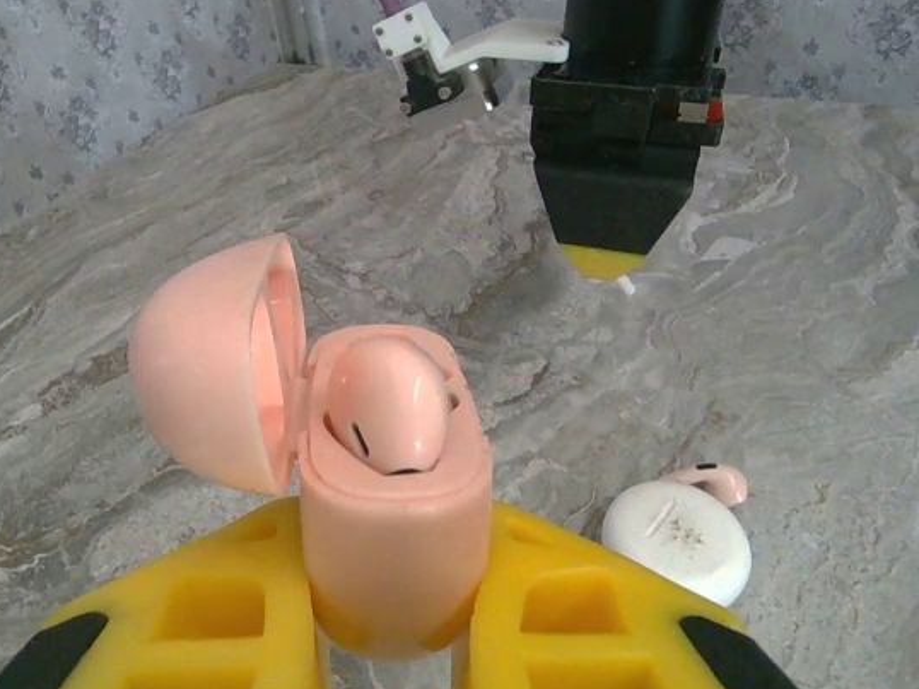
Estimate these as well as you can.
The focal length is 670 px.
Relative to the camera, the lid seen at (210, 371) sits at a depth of 7 centimetres.
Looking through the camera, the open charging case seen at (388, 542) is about 6 centimetres away.
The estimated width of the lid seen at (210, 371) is 2 centimetres.
